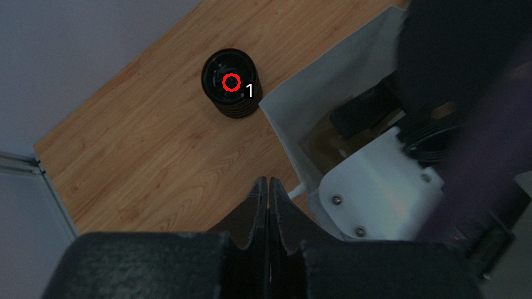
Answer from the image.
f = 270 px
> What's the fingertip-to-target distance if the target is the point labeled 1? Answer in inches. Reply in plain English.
The gap from the gripper tips to the point labeled 1 is around 12.7 inches.
